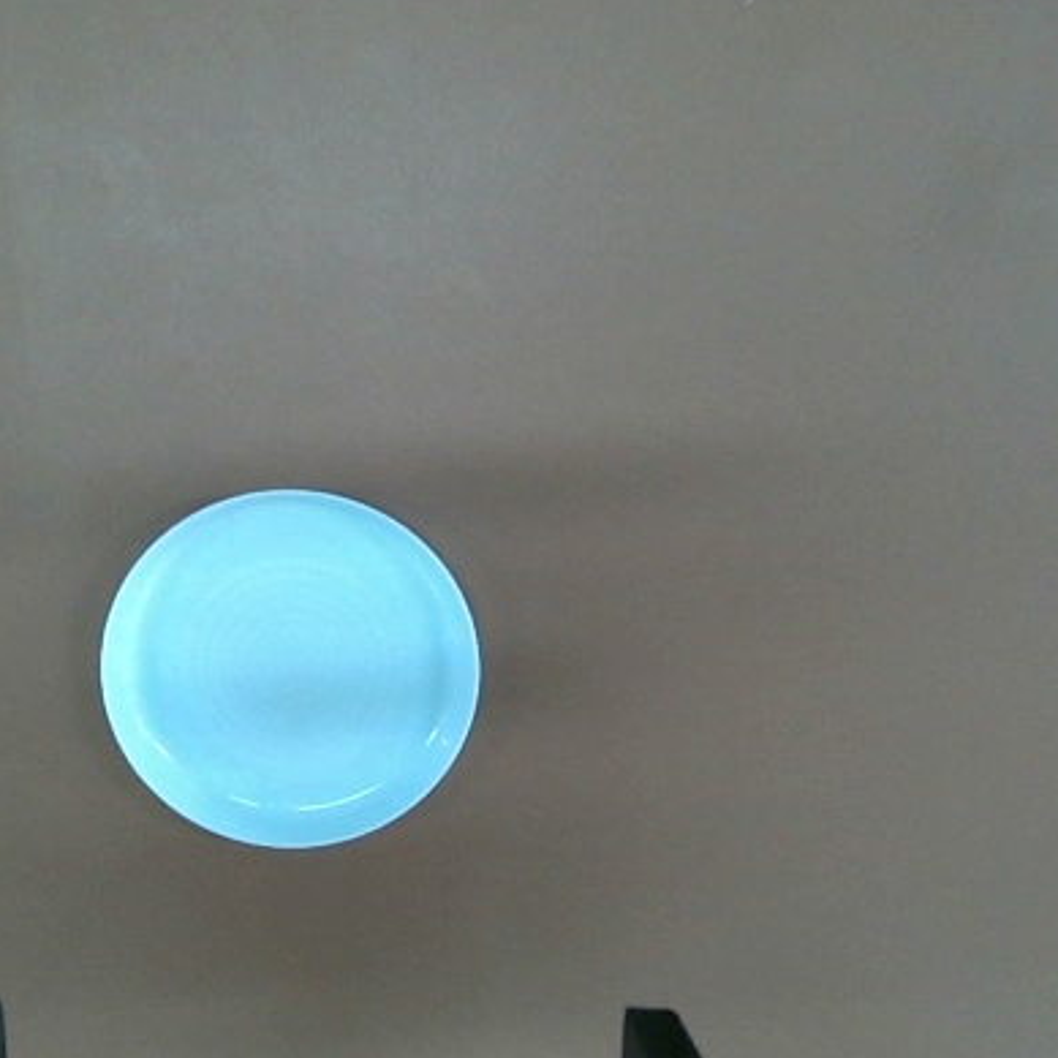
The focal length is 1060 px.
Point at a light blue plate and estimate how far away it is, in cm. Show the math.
Pixel: (292, 667)
Endpoints: (101, 669), (480, 669)
Span in the image = 480 - 101 = 379 px
Actual span: about 18.4 cm
Depth = focal length * actual span / span in the image = 1060 * 18.4 / 379 = 51.5 cm
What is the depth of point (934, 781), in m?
0.568
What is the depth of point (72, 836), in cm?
55.1
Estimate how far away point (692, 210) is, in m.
0.476
